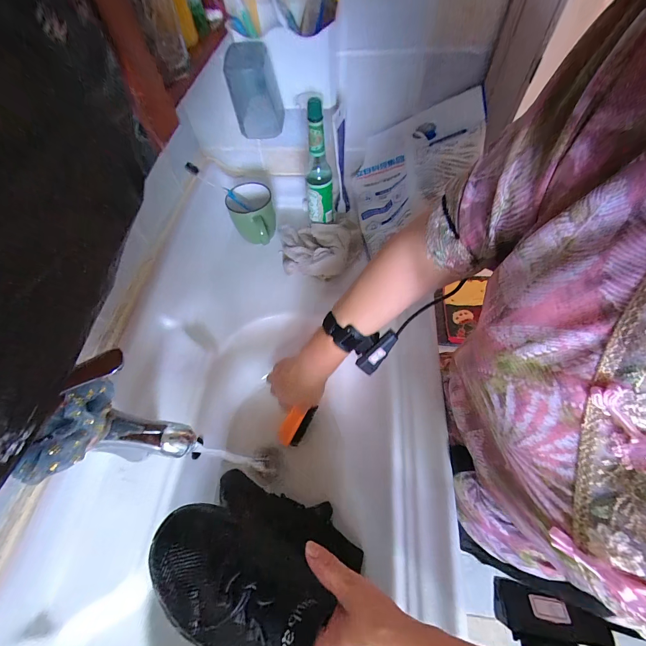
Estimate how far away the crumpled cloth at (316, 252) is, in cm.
57.2
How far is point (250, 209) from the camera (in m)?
0.542
